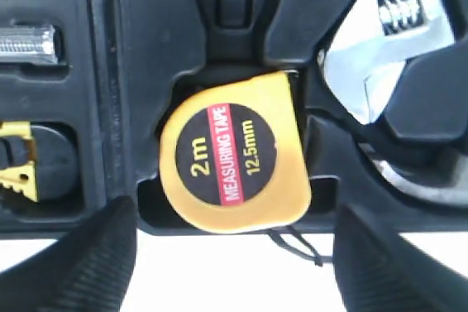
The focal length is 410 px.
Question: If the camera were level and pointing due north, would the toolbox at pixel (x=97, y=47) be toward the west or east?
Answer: West.

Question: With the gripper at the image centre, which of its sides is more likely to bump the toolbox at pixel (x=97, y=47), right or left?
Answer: Left.

